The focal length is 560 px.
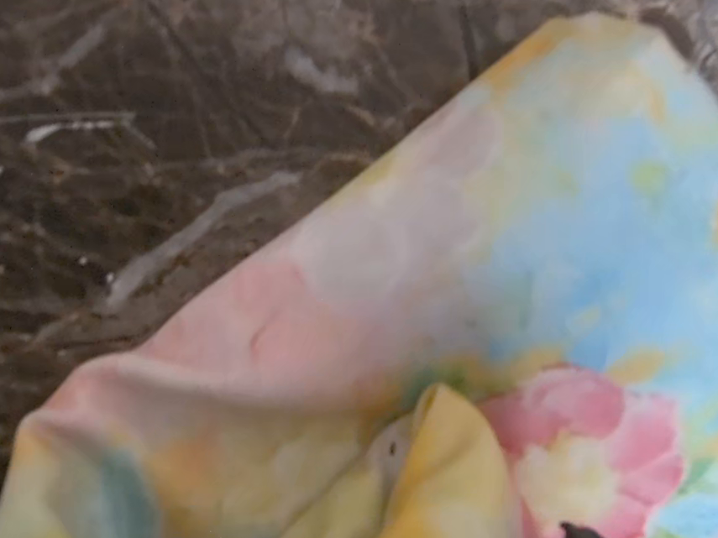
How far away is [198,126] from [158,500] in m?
0.060

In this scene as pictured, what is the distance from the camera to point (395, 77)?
0.365ft

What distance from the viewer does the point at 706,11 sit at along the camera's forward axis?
139 mm

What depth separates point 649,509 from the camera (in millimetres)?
126

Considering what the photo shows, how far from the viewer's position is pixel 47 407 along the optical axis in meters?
0.087

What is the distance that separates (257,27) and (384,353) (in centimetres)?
6.0

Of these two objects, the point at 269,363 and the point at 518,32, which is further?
the point at 518,32

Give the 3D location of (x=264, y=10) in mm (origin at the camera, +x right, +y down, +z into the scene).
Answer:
(-18, -44, 100)

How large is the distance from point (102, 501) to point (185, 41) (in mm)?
74

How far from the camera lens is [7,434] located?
0.297 ft

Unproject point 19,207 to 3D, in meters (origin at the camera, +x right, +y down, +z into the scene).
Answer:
(-0.057, -0.010, 0.087)

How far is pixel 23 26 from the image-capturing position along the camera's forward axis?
85 millimetres

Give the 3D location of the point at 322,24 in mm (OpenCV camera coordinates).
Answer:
(-8, -43, 104)

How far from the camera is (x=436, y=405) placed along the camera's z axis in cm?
10.0

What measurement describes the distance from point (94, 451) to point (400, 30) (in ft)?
0.296

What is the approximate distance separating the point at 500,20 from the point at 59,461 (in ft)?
0.369

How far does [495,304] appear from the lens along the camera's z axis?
0.112 m

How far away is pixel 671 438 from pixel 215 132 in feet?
0.355

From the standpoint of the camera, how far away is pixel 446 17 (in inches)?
4.49
